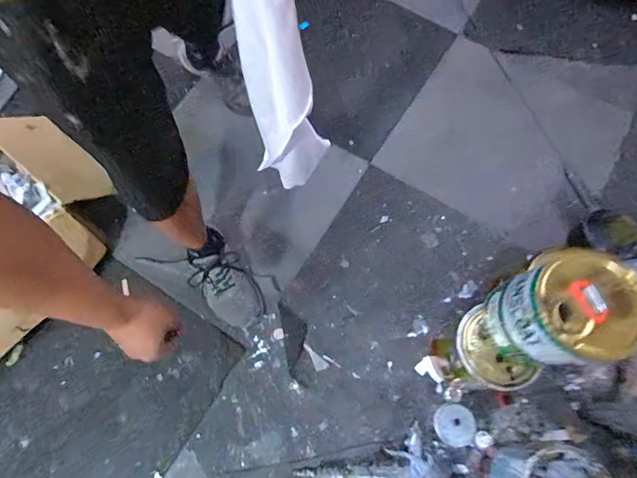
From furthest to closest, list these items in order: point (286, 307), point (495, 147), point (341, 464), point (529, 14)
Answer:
point (529, 14), point (495, 147), point (286, 307), point (341, 464)

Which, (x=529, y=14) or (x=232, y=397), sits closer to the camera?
(x=232, y=397)

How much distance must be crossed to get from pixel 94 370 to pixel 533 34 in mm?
1825

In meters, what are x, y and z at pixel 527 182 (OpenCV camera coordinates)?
(0.619, -0.166, 1.142)

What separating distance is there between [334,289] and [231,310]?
10.59 inches

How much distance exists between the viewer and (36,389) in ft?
2.942

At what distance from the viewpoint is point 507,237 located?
1084mm

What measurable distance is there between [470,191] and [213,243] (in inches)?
31.63

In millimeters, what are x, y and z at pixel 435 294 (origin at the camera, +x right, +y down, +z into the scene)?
(303, 143, 1001)

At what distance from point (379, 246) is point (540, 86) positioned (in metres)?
0.832

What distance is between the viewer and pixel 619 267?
0.607m

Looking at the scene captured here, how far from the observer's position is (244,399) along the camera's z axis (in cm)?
92.0

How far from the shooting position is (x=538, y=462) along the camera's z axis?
0.695 metres

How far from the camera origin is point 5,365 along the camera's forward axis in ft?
2.949

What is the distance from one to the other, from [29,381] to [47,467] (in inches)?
7.59

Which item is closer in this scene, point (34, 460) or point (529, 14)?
point (34, 460)

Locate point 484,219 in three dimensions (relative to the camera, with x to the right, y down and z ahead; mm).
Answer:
(487, -57, 1135)

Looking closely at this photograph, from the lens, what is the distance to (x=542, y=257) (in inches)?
31.95

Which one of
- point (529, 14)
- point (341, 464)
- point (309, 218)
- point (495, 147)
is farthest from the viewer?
point (529, 14)

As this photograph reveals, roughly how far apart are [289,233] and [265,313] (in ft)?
0.758

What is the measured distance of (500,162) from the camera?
121.5cm

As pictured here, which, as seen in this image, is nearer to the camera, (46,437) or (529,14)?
(46,437)

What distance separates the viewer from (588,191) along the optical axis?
3.482 ft
